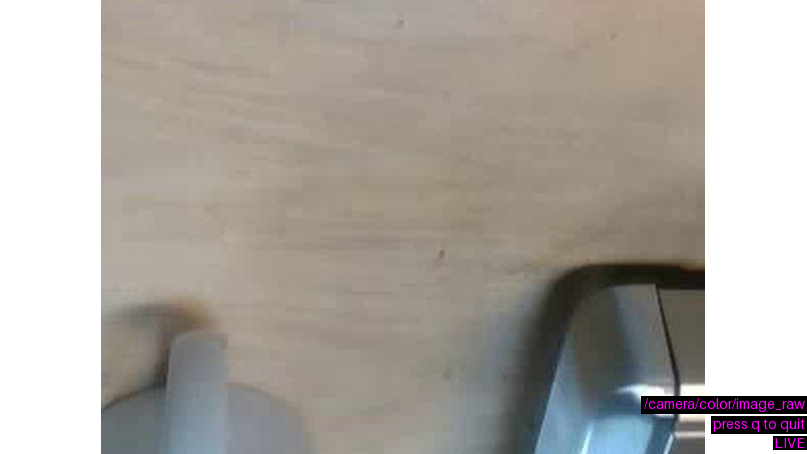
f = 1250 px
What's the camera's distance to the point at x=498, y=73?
0.349 m
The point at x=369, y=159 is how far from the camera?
0.362 m
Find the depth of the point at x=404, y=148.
0.361 m
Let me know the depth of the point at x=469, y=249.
0.387 m
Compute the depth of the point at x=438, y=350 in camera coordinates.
0.411 m
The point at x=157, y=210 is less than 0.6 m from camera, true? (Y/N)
Y
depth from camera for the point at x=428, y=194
0.372 m
